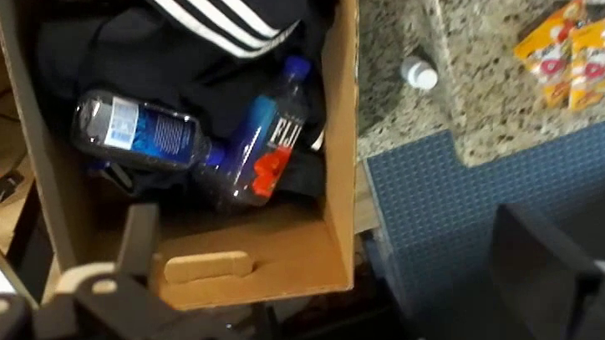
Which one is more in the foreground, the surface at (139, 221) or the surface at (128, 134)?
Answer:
The surface at (139, 221)
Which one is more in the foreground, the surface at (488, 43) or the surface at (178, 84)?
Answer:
The surface at (178, 84)
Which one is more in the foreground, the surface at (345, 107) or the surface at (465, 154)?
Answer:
The surface at (345, 107)
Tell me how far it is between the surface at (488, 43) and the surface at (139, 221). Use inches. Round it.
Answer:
~28 in
